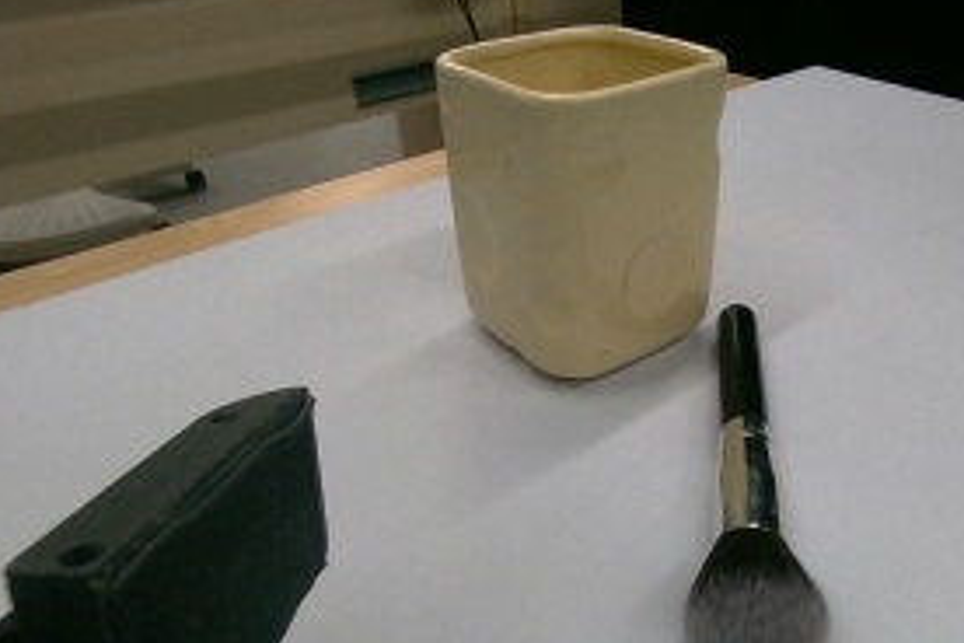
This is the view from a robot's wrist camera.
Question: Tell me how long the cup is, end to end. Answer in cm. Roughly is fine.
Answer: 14 centimeters.

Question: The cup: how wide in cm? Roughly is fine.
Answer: That'd be about 10 centimeters.

